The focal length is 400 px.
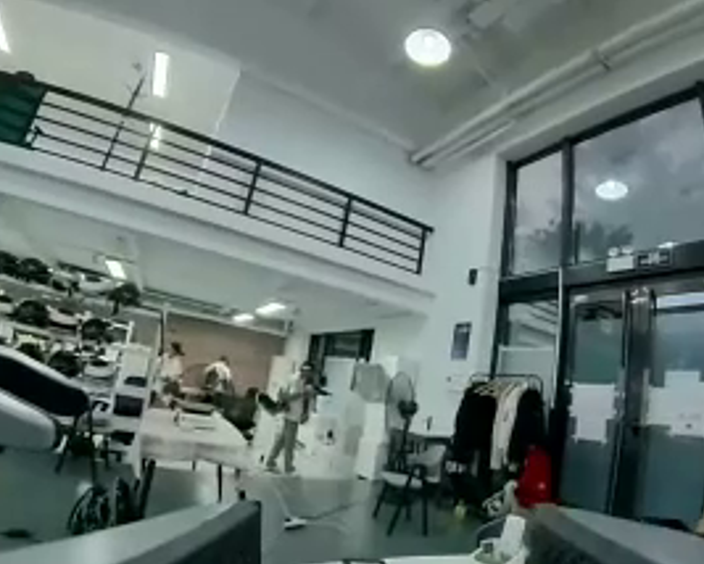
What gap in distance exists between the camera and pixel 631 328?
10.334 ft

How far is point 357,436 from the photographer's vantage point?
5.51 metres

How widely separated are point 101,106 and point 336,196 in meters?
3.06

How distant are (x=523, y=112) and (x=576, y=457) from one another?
3.97m

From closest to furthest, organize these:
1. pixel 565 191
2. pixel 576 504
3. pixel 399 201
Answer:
pixel 576 504, pixel 565 191, pixel 399 201

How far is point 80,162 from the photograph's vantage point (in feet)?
12.92

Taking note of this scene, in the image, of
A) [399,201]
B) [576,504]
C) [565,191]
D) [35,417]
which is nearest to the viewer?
[35,417]

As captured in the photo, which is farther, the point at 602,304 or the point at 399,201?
the point at 399,201

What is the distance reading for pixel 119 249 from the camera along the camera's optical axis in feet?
17.18

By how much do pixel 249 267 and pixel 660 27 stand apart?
5.12 meters

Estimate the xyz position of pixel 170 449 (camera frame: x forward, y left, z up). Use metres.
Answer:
(2.066, 1.052, -0.935)

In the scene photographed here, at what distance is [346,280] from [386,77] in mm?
3271

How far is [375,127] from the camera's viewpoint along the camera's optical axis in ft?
18.74

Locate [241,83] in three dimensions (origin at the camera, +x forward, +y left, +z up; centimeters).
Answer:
(504.4, 149.7, 266.4)

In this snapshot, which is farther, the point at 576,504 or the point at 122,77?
the point at 122,77

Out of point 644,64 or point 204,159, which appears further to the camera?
point 204,159

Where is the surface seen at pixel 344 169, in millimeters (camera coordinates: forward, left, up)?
(5488, 120, 1563)

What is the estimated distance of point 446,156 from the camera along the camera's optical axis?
5645 millimetres

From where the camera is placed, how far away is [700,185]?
9.356 feet

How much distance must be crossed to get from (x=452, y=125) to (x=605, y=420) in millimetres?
4731

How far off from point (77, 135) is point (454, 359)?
5.23 meters

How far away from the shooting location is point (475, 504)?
3.56 m

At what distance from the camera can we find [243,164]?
15.802 feet
